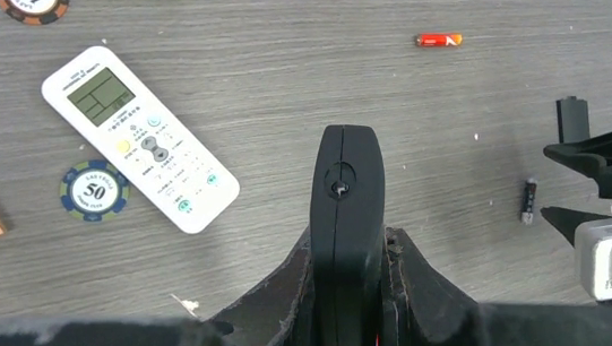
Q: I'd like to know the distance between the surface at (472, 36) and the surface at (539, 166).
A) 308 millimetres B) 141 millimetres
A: B
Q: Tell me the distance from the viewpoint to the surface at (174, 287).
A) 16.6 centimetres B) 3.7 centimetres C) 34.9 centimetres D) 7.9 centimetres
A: C
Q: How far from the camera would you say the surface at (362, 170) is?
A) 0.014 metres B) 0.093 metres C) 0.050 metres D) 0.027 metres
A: B
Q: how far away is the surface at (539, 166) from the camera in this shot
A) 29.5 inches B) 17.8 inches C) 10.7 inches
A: B
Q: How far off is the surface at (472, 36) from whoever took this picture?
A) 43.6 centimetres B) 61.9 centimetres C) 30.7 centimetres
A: A
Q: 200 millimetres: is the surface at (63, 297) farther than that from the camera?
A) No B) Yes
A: B
